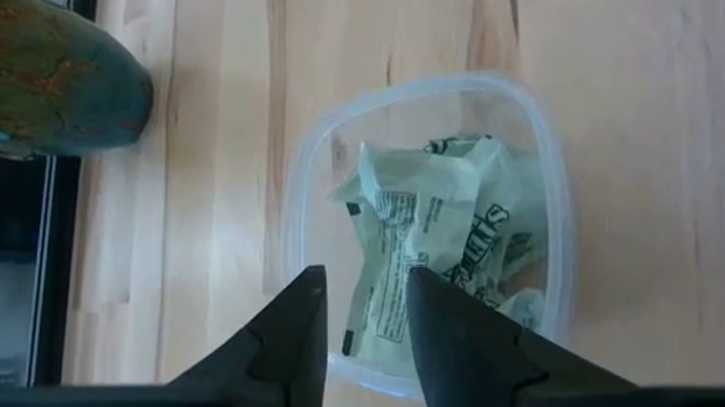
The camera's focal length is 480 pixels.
(1) depth check: the spot at pixel (259, 72) vs the spot at pixel (422, 373), which is farther
Solution: the spot at pixel (259, 72)
(2) the spot at pixel (325, 301) further from lens than the spot at pixel (143, 344)
(yes/no)
Solution: no
(3) How far away from the viewer does the spot at pixel (215, 59) sit?
Solution: roughly 28.4 centimeters
